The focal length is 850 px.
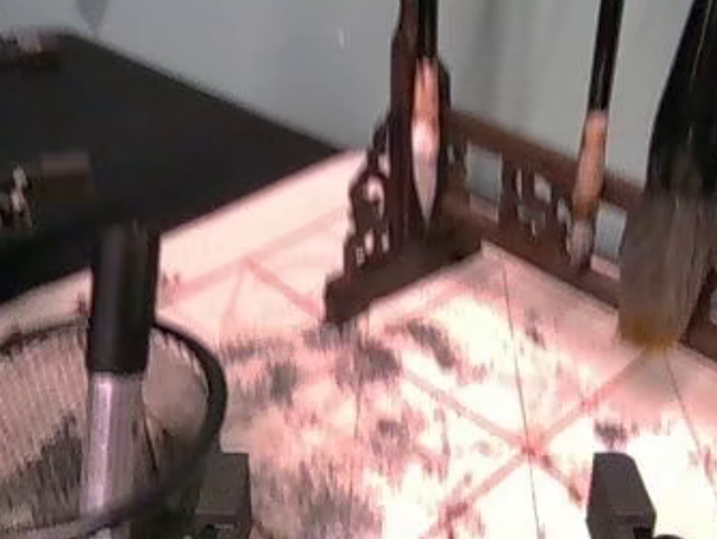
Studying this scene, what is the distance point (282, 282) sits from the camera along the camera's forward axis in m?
0.517

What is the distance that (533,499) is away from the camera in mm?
372

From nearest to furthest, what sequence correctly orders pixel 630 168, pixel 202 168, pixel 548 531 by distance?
pixel 548 531
pixel 630 168
pixel 202 168

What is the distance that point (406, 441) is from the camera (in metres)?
0.407

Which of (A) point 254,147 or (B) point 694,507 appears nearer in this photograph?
(B) point 694,507

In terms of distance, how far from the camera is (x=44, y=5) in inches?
33.53

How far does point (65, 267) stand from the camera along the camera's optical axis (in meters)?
0.528

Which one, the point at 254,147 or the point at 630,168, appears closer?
the point at 630,168

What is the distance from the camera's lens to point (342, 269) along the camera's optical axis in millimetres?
512

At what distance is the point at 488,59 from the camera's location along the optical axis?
0.512 metres

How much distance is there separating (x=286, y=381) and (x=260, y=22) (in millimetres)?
304

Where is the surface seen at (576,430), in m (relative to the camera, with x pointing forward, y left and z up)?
(0.406, -0.105, -0.077)

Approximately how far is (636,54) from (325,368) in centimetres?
23.5

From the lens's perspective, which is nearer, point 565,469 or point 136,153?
point 565,469

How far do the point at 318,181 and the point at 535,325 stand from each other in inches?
7.68

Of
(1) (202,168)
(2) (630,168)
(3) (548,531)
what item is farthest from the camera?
(1) (202,168)

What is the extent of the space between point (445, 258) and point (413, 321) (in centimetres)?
4.8

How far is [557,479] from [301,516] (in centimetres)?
11.4

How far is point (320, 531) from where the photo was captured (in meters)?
0.362

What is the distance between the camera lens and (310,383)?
44.6 centimetres

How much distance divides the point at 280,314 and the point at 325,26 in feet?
0.692

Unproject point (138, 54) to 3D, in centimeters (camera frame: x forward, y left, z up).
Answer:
(76.8, 20.1, 19.7)

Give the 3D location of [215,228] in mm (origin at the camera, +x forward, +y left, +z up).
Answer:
(561, 94, 28)
